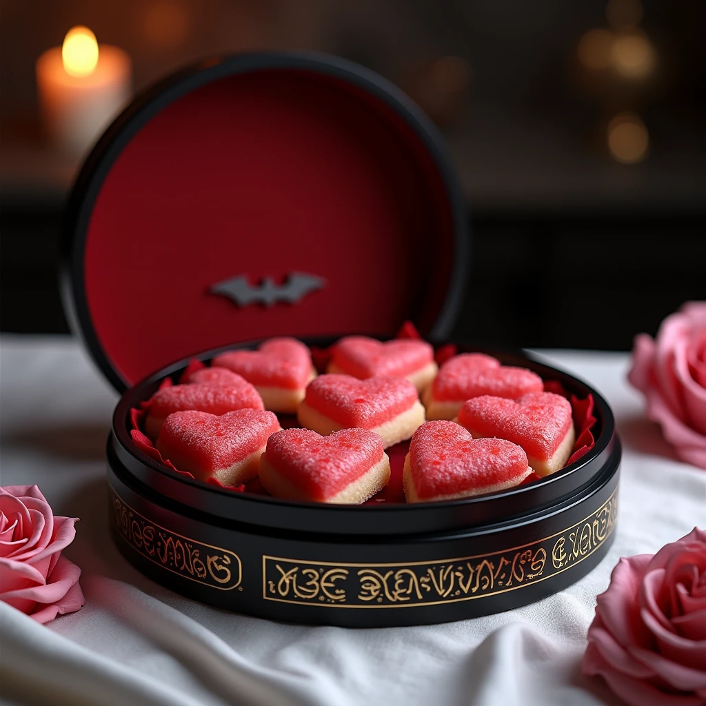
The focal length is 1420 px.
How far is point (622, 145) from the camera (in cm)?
114.5
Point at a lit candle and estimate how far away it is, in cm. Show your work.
Location: (82, 89)
Edges: (67, 152), (92, 32)
Size in pixels = sqrt((92 - 67)^2 + (152 - 32)^2) = 123 px
Real size ≈ 9.5 cm
Depth = focal length * real size / size in pixels = 1420 * 9.5 / 123 = 109.7 cm
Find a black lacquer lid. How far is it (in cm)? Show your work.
Location: (260, 214)
Edges: (65, 254), (454, 178)
Size in pixels = sqrt((454 - 65)^2 + (254 - 178)^2) = 396 px
Real size ≈ 19.3 cm
Depth = focal length * real size / size in pixels = 1420 * 19.3 / 396 = 69.2 cm
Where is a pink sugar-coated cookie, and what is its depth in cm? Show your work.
Location: (325, 465)
Edges: (260, 465), (388, 467)
Size in pixels = sqrt((388 - 260)^2 + (467 - 465)^2) = 128 px
Real size ≈ 4.7 cm
Depth = focal length * real size / size in pixels = 1420 * 4.7 / 128 = 52.1 cm
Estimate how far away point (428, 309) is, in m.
0.730
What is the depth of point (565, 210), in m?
1.008
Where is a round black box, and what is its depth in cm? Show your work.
Location: (365, 537)
Edges: (115, 533), (609, 537)
Size in pixels = sqrt((609 - 115)^2 + (537 - 533)^2) = 494 px
Real size ≈ 17.4 cm
Depth = focal length * real size / size in pixels = 1420 * 17.4 / 494 = 50.0 cm
